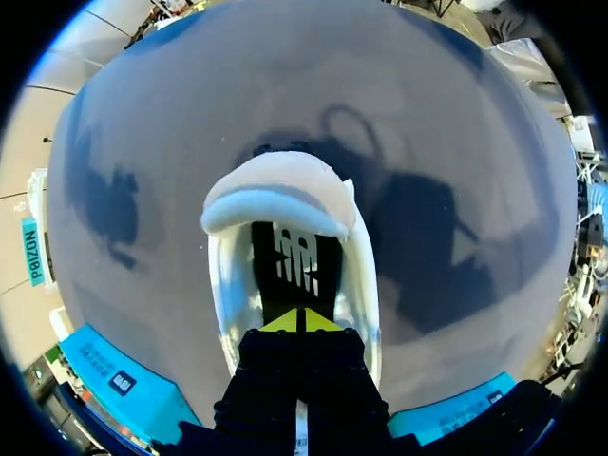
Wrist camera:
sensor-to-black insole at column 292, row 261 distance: 12.8 cm
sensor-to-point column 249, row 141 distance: 16.2 cm
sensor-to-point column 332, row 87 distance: 14.8 cm
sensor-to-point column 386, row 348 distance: 19.0 cm
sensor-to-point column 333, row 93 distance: 14.9 cm
